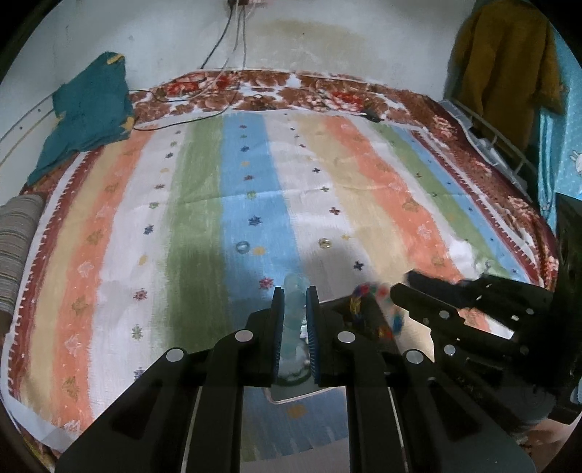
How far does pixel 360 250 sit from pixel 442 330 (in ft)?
0.861

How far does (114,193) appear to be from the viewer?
362 millimetres

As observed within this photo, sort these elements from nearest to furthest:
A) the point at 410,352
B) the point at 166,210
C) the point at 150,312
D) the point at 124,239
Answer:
the point at 410,352 → the point at 150,312 → the point at 124,239 → the point at 166,210

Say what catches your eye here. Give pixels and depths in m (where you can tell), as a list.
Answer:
- brown floral blanket (327,87): 0.783 m
- pale aqua translucent beaded bracelet (293,287)
- blurred multicolour beaded bracelet (371,295)

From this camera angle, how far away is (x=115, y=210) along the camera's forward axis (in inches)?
13.24

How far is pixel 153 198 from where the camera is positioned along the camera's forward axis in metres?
0.368

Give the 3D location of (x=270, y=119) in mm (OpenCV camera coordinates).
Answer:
(-76, -372, 618)

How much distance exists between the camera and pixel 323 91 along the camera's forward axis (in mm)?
773

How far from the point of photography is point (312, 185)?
44.1 cm

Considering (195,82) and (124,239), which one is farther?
(195,82)

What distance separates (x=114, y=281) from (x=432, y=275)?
0.538m

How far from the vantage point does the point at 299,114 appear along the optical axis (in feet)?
2.194

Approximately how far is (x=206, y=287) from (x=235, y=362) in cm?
24.6

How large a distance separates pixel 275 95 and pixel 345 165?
47.1 centimetres

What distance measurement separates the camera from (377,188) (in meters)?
0.468

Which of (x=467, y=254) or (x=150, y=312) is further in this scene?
(x=467, y=254)

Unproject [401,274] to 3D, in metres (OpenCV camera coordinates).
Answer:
(0.178, 0.057, 0.342)

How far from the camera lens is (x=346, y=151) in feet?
1.807
